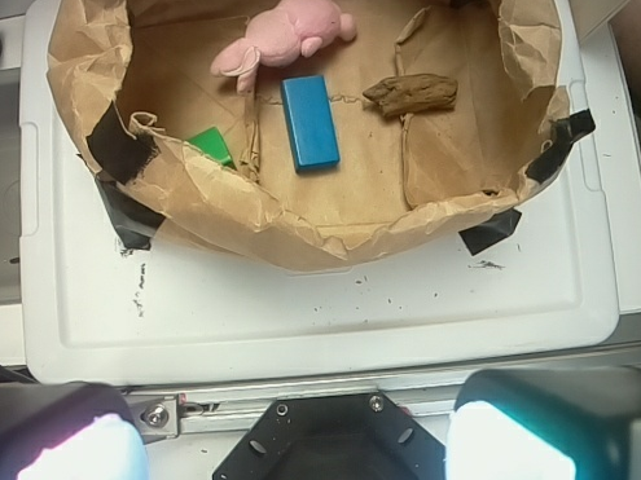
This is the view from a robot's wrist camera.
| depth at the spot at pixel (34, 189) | 28.3 cm. |
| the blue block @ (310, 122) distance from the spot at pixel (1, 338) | 27.2 cm. |
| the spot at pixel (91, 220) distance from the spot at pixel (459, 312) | 26.2 cm. |
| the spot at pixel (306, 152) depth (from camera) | 28.6 cm. |
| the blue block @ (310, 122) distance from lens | 29.0 cm. |
